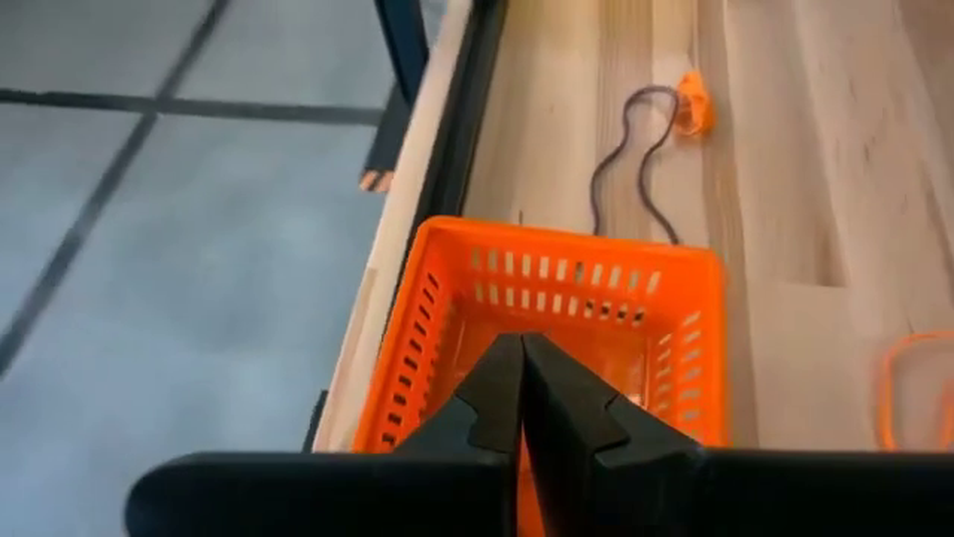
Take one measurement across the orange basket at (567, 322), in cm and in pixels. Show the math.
Real size: about 11.5 cm
Edges: (385, 334), (725, 329)
Size in the image = sqrt((725 - 385)^2 + (334 - 329)^2) = 340 px
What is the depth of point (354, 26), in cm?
168.8
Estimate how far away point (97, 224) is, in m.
1.403
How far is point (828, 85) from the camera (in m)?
0.270
